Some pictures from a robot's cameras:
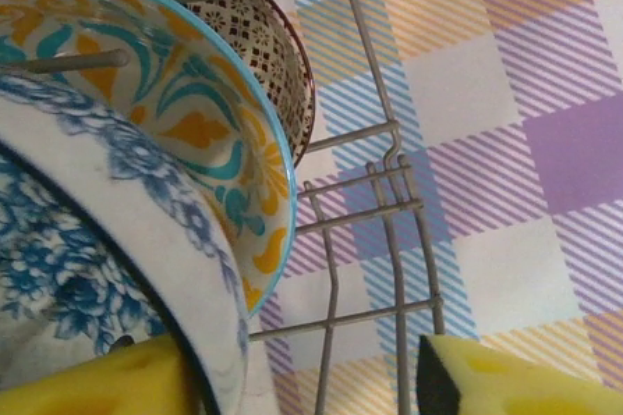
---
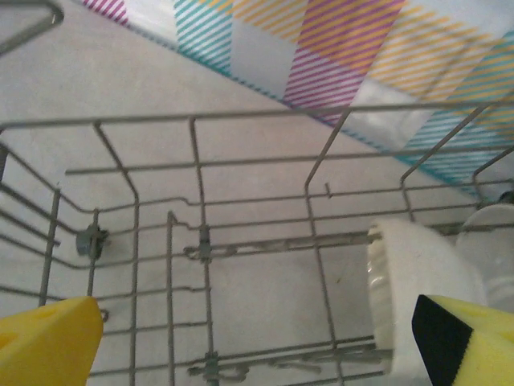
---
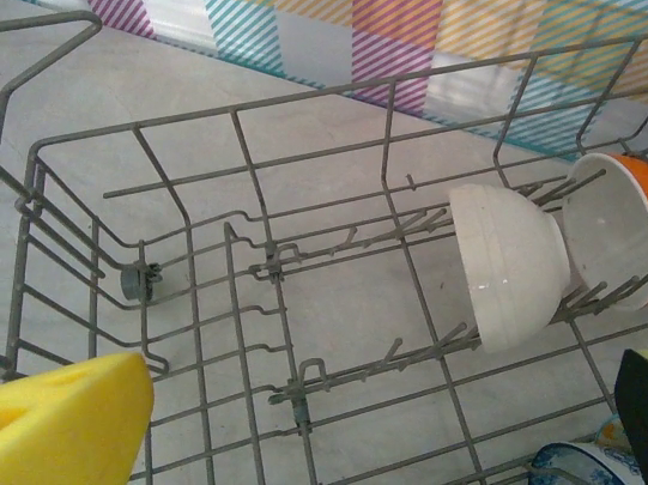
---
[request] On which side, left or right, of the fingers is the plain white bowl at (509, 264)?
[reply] Right for the plain white bowl at (509, 264).
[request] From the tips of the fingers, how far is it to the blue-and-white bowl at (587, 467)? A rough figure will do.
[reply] Estimated at 246mm.
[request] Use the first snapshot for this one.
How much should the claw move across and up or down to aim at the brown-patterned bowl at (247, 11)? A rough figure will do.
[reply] 23mm left and 32mm up, roughly.
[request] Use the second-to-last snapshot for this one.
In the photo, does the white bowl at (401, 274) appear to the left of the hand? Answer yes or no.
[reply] no
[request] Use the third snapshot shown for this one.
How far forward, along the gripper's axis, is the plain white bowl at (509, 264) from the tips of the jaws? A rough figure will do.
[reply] That'd be 165mm.
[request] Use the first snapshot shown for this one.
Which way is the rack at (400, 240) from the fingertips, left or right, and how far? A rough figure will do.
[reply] Around 88mm right.
